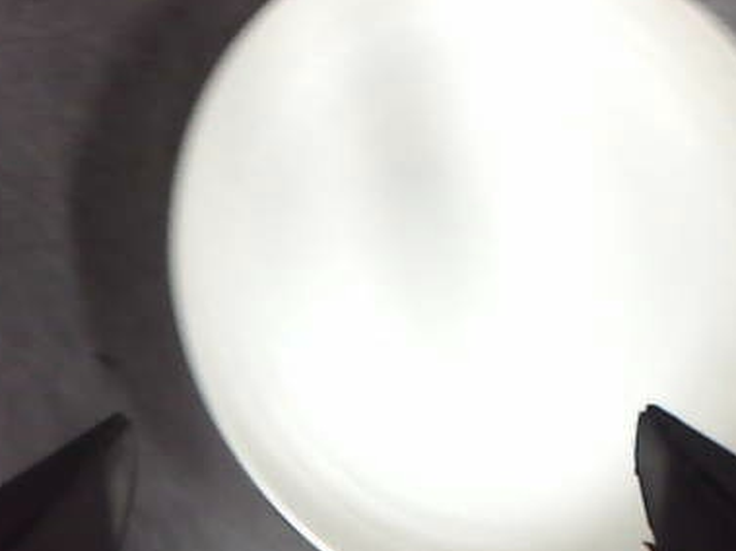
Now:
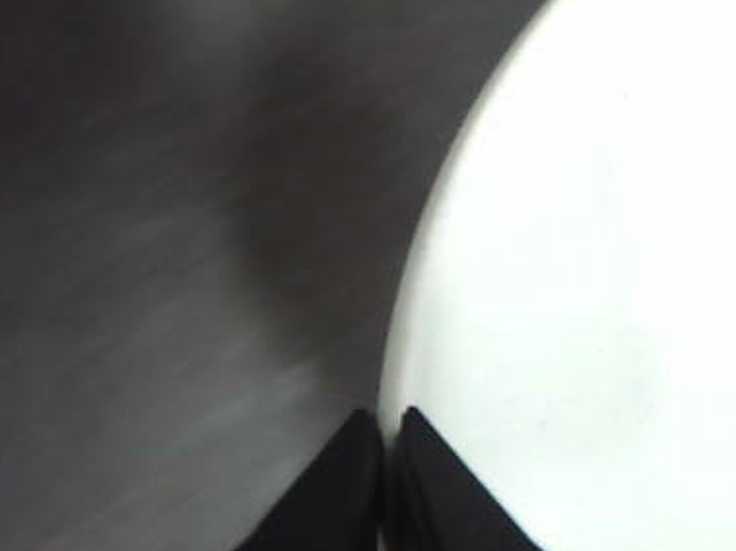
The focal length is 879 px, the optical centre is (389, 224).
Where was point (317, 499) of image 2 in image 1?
on the gripper
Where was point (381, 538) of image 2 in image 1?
on the gripper
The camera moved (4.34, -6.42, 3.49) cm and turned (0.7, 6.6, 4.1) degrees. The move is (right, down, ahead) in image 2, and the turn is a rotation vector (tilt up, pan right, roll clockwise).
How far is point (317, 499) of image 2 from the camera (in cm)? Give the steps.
Match in image 1: it moves with the camera, so can't triangulate
Estimated depth ≈ 9.5 cm
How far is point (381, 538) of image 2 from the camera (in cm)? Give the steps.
Match in image 1: it moves with the camera, so can't triangulate
Estimated depth ≈ 11.0 cm
